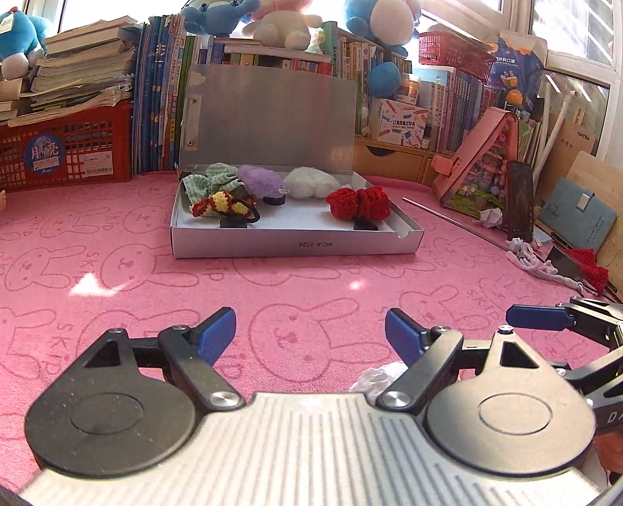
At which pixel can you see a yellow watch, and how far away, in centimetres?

I don't see the yellow watch anywhere in the frame.

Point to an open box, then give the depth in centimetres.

(x=296, y=243), 30.5 centimetres

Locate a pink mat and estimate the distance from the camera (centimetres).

(x=117, y=273), 23.6 centimetres

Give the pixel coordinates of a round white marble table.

I'd need a view that shows the round white marble table, and this one doesn't.

